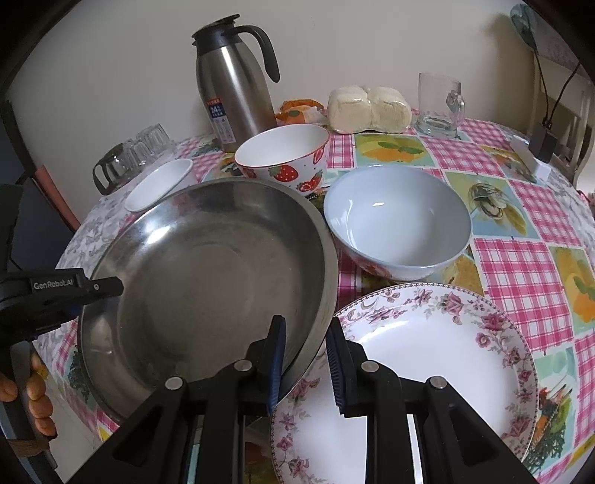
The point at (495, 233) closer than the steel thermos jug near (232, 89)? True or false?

true

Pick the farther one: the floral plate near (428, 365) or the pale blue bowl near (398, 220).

the pale blue bowl

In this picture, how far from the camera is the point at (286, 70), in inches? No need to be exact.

16 in

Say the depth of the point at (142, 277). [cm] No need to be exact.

19 cm

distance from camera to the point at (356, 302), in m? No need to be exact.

0.14 m

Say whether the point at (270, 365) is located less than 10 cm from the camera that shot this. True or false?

true

